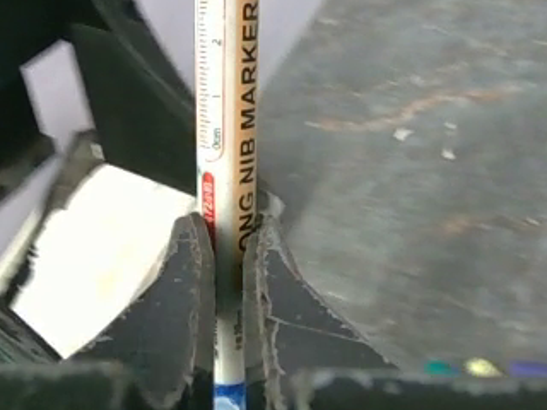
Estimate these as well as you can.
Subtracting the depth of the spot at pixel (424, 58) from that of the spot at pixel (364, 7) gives 8.4 cm.
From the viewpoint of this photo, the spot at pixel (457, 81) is 52.8 cm away.
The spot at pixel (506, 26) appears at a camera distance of 52.4 cm.
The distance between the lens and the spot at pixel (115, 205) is 57.9 cm.
